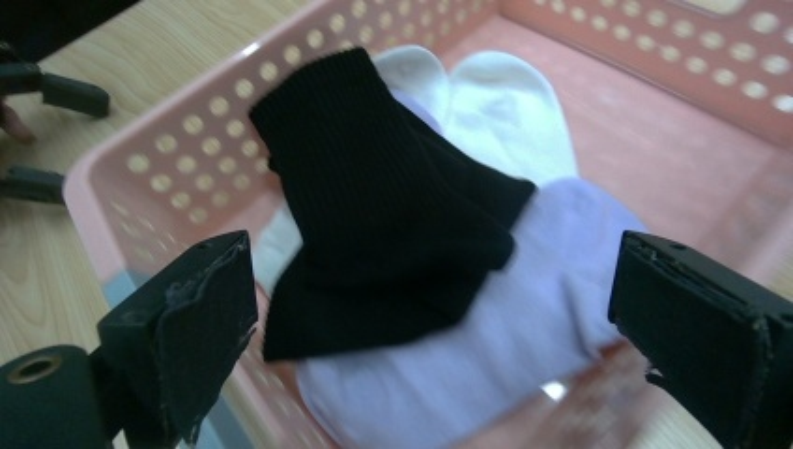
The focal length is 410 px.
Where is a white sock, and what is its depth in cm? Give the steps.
Pixel: (505, 126)
Edges: (451, 86), (572, 146)
Span in pixels = √((572 − 451)² + (146 − 86)²) = 135 px
Physical span ≈ 8.3 cm
Depth = focal length × physical span ÷ span in pixels = 410 × 8.3 ÷ 135 = 25.2 cm
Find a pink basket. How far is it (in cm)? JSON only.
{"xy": [687, 154], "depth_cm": 21.9}
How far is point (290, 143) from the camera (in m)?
0.197
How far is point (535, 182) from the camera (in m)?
0.221
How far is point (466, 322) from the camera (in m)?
0.183
